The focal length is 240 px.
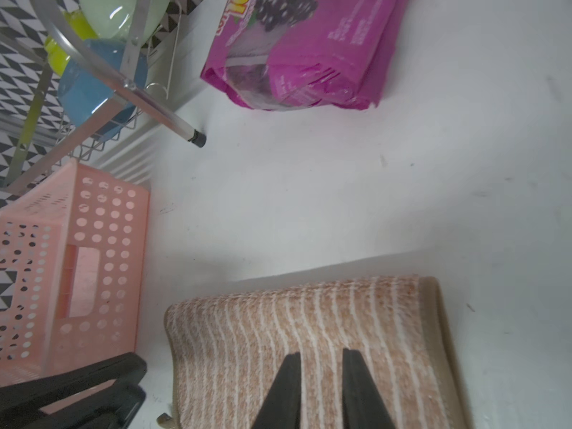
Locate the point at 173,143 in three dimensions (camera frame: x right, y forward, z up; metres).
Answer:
(-0.146, 0.324, 0.086)

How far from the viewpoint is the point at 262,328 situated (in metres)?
0.189

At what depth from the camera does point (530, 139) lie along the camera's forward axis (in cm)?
12.6

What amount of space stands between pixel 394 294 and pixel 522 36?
0.162 meters

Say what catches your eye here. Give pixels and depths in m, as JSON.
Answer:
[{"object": "dishcloth", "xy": [276, 319], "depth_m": 0.179}]

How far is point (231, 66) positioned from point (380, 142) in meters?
0.126

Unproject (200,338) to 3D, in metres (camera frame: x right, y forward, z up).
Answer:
(-0.079, 0.225, -0.108)

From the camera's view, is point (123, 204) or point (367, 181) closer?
point (367, 181)

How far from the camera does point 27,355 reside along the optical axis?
1.319 ft

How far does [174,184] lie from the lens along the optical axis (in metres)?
0.306

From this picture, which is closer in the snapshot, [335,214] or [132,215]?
[335,214]

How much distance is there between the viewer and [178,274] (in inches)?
10.56

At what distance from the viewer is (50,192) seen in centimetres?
33.9

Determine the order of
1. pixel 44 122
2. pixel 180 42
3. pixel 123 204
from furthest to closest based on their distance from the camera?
1. pixel 44 122
2. pixel 180 42
3. pixel 123 204

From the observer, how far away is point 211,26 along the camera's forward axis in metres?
0.325

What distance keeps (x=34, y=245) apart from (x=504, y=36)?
0.672 m

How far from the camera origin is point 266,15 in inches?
7.32

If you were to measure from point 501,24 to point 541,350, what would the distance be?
0.177 m
